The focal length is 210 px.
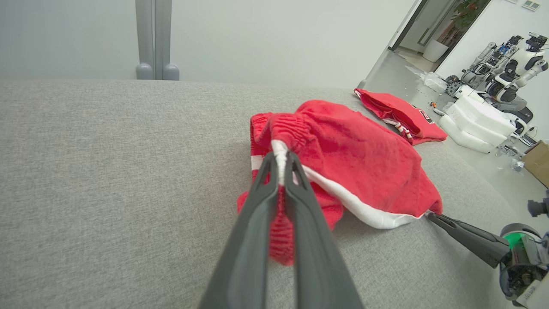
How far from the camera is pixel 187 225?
0.538 feet

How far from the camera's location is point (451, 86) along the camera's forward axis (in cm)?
289.1

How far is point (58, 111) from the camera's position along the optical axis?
0.667 feet

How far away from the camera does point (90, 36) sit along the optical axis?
0.451m

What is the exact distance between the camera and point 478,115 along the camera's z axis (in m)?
1.737

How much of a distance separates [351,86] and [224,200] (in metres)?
1.053

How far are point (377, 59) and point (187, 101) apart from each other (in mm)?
1018

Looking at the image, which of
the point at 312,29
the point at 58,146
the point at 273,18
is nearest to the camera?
the point at 58,146

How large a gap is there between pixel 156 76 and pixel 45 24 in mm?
240

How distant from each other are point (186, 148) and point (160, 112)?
0.224 ft

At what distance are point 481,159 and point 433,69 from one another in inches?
111.26

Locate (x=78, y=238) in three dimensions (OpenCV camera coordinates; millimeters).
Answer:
(-133, 63, 135)

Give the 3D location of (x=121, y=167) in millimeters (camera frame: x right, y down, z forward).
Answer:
(-135, 18, 180)

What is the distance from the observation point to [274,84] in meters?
0.821

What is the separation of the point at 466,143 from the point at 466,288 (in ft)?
7.106

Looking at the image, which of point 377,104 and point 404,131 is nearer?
point 404,131

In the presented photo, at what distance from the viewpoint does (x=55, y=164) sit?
0.535ft

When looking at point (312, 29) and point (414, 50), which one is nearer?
point (312, 29)

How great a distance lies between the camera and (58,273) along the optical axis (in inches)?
4.68

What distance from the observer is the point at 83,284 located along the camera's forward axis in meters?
0.120

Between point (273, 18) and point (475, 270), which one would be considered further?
point (273, 18)

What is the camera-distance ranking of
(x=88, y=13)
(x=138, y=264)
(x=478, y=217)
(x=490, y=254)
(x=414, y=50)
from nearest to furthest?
(x=138, y=264)
(x=490, y=254)
(x=478, y=217)
(x=88, y=13)
(x=414, y=50)

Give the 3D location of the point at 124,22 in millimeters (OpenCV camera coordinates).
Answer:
(-345, -288, 465)
